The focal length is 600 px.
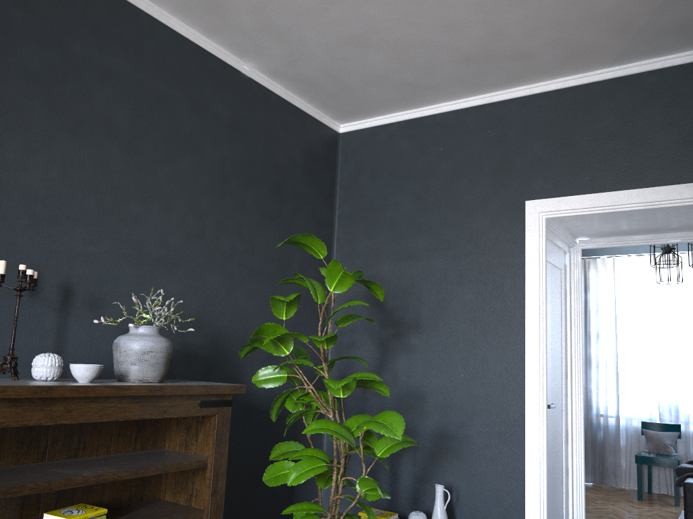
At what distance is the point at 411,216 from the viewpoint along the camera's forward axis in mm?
3941

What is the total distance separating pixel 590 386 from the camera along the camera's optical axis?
744 cm

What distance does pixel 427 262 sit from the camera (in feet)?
12.5

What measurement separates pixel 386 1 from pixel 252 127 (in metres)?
1.12

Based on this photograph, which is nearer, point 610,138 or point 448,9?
point 448,9

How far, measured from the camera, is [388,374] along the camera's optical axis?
12.6ft

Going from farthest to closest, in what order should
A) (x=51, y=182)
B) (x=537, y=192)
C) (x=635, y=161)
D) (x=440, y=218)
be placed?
(x=440, y=218) > (x=537, y=192) > (x=635, y=161) > (x=51, y=182)

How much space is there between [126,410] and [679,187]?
111 inches

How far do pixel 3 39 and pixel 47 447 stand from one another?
1.62 metres

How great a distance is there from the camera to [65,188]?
2.55m

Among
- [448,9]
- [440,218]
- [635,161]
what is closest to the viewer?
[448,9]

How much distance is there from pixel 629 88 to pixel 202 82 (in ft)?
7.70

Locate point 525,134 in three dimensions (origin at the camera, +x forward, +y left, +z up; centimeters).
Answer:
(360, -108, 81)

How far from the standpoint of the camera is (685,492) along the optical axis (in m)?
4.34

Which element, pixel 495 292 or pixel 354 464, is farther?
pixel 354 464

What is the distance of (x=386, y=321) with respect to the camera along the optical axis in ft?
12.9

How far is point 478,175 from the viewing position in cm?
373

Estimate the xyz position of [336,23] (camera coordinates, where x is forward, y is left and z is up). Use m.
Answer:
(3.06, 0.05, 1.25)

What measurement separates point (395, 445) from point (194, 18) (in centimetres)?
233

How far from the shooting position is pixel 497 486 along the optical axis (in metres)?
3.37

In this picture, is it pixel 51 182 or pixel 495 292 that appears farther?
pixel 495 292

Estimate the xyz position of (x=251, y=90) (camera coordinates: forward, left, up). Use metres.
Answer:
(3.58, 0.57, 1.06)

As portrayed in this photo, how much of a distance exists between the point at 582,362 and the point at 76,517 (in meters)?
3.24
